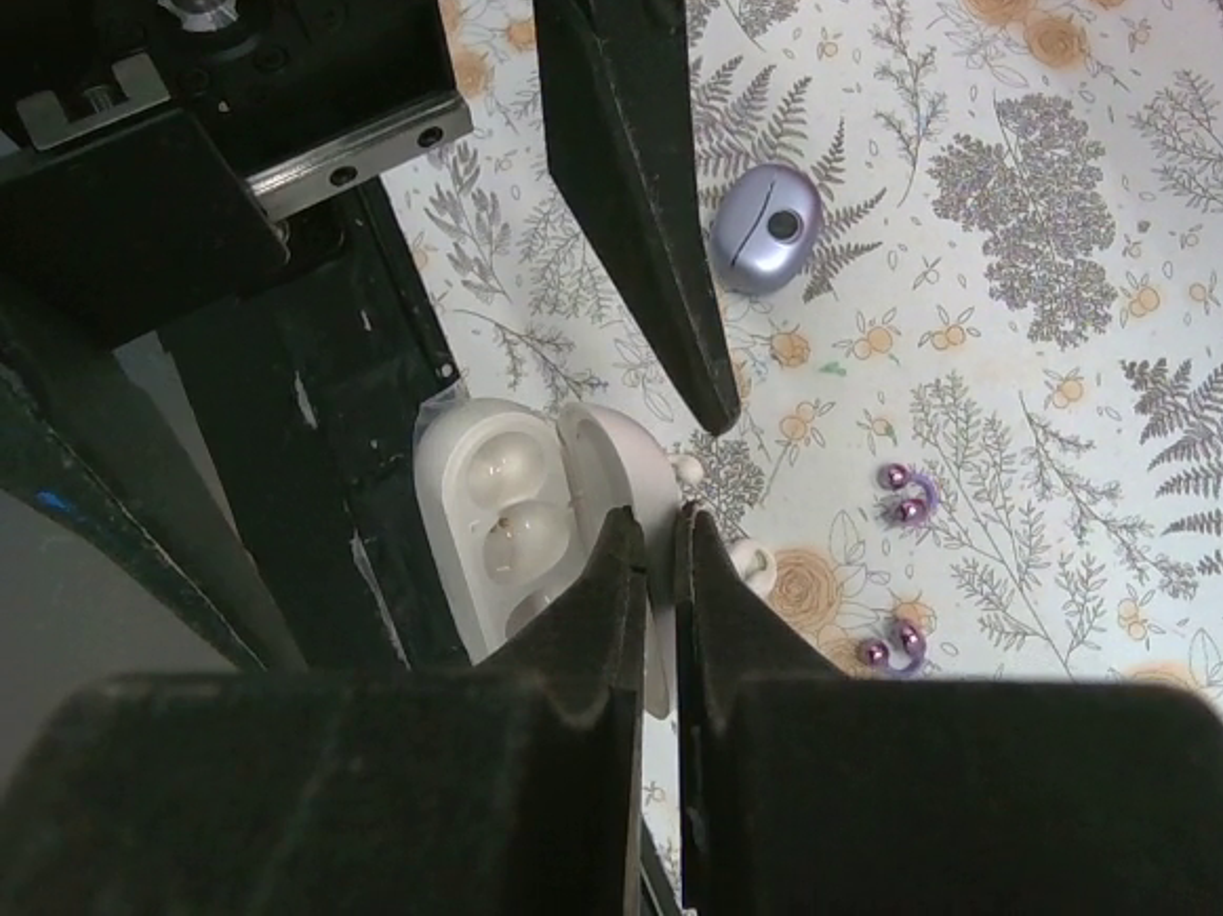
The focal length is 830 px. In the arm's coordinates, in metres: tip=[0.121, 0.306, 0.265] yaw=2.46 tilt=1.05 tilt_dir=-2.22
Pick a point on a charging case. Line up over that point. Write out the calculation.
Charging case: at (516, 485)
Going straight down, the gripper lands at: (706, 552)
Gap right in the image ≈ -0.026 m
Gap up in the image ≈ 0.007 m
Image right, in the arm's axes = (cos(yaw), sin(yaw)) = (cos(2.46), sin(2.46)) = (-0.777, 0.630)
Image up, in the arm's axes = (-sin(yaw), cos(yaw)) = (-0.630, -0.777)
Move = gap right × image right + gap up × image up = -0.026 × (-0.777, 0.630) + 0.007 × (-0.630, -0.777) = (0.016, -0.022) m
Target = tip + move = (0.121, 0.306) + (0.016, -0.022) = (0.137, 0.284) m
Distance to move = √(0.016² + (-0.022)²) = 0.027 m
Already lined up (within 0.02 m)? 0.027 ≥ 0.02, so no
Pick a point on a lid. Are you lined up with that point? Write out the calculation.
Lid: at (615, 462)
Going straight down, the gripper lands at: (706, 552)
Gap right in the image ≈ -0.008 m
Gap up in the image ≈ 0.010 m
Image right, in the arm's axes = (cos(yaw), sin(yaw)) = (cos(2.46), sin(2.46)) = (-0.777, 0.630)
Image up, in the arm's axes = (-sin(yaw), cos(yaw)) = (-0.630, -0.777)
Move = gap right × image right + gap up × image up = -0.008 × (-0.777, 0.630) + 0.010 × (-0.630, -0.777) = (0.000, -0.013) m
Target = tip + move = (0.121, 0.306) + (0.000, -0.013) = (0.121, 0.293) m
Distance to move = √(0.000² + (-0.013)²) = 0.013 m
Lined up (within 0.02 m)? 0.013 < 0.02, so yes
